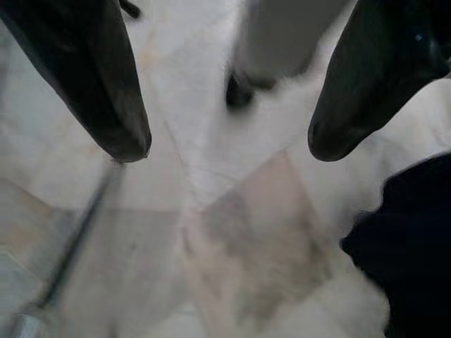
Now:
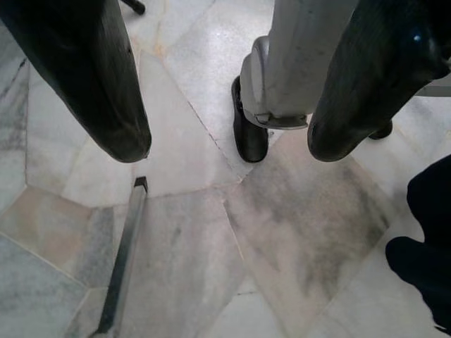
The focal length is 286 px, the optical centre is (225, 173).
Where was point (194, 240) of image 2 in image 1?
[146, 257]
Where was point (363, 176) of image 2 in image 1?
[318, 229]
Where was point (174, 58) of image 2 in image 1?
[160, 74]
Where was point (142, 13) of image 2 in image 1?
[137, 18]
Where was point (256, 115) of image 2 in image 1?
moved
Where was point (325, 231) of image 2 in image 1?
[270, 272]
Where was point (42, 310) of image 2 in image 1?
out of view
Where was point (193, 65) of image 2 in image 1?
[178, 86]
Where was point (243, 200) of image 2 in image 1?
[200, 229]
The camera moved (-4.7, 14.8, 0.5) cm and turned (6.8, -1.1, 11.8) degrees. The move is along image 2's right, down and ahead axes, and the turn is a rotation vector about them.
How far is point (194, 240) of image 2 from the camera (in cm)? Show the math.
In image 1: (146, 257)
Lens distortion: small
Without the rotation = (146, 257) rotated by (-6.8, 1.1, -11.8) degrees = (171, 309)
Shift in y = 309 − 240 = 69 px
Pixels from centre = 309 − 173 = 136 px
Depth = (focal length × move down − pixels from centre × move ahead) / shift = (286 × 14.8 − 136 × 0.5) / 69 = (4232.8 − 68) / 69 = 4164.8 / 69 = 60.4 cm
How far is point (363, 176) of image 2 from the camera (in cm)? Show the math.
In image 1: (318, 229)
Lens distortion: small
Without the rotation = (318, 229) rotated by (-6.8, 1.1, -11.8) degrees = (340, 244)
Shift in y = 244 − 176 = 68 px
Pixels from centre = 244 − 173 = 71 px
Depth = (focal length × move down − pixels from centre × move ahead) / shift = (286 × 14.8 − 71 × 0.5) / 68 = (4232.8 − 35.5) / 68 = 4197.3 / 68 = 61.7 cm
